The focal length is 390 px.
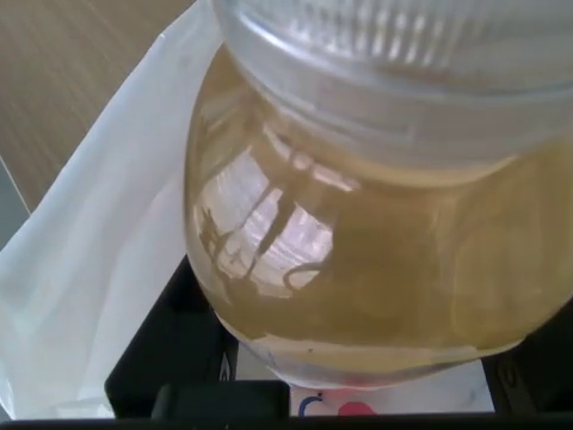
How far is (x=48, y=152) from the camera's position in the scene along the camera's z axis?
304 mm

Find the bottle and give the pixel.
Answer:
(396, 204)

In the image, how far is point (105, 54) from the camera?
371mm

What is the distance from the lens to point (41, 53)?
0.381 meters

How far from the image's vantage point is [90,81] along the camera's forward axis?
35.0cm

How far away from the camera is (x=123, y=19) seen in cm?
40.6
